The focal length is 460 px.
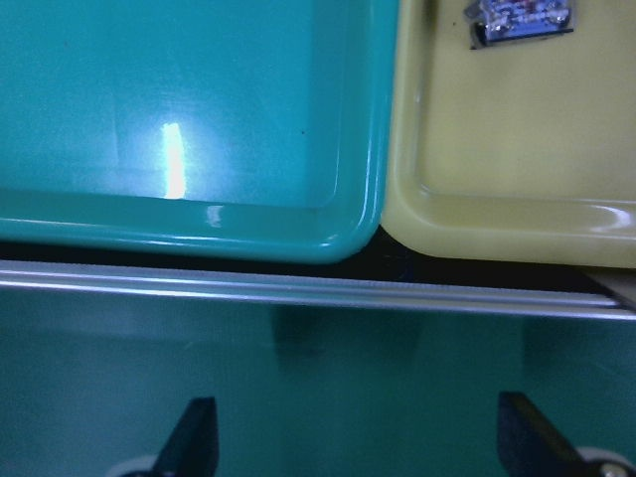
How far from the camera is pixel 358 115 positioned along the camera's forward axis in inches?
7.67

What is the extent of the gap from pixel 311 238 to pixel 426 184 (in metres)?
0.06

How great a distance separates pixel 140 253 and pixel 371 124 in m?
0.12

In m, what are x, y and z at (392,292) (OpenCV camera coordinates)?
(0.028, 0.021, 0.177)

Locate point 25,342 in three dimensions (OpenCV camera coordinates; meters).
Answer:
(-0.115, 0.041, 0.180)

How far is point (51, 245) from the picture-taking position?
0.22 metres

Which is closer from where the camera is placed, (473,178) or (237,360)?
(237,360)

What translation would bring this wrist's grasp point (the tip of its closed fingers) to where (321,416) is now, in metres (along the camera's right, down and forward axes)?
(-0.011, 0.012, 0.020)

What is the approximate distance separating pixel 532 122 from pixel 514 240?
0.06 m

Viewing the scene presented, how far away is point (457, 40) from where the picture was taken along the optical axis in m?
0.20

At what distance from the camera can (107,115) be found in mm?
219

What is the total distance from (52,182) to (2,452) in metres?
0.12

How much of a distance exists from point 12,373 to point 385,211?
0.17m

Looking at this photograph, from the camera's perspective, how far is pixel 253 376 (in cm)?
17.7

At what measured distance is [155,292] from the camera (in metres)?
0.17

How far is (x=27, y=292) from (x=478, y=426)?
179 mm

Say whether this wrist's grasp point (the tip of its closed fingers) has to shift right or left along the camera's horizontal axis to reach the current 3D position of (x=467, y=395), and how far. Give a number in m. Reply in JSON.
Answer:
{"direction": "right", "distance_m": 0.044}

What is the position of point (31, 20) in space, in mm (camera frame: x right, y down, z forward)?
(-133, -100, 211)

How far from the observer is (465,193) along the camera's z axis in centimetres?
22.0

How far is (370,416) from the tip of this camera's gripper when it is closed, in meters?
0.02

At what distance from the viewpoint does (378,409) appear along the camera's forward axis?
0.18m

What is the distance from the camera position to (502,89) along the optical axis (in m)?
0.21

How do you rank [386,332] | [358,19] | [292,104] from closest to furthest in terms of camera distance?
1. [386,332]
2. [358,19]
3. [292,104]

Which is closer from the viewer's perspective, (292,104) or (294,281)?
(294,281)

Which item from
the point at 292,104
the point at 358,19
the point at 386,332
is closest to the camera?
the point at 386,332

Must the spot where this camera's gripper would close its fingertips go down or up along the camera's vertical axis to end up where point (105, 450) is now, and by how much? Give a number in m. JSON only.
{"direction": "down", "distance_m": 0.030}

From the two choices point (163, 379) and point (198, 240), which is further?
point (198, 240)
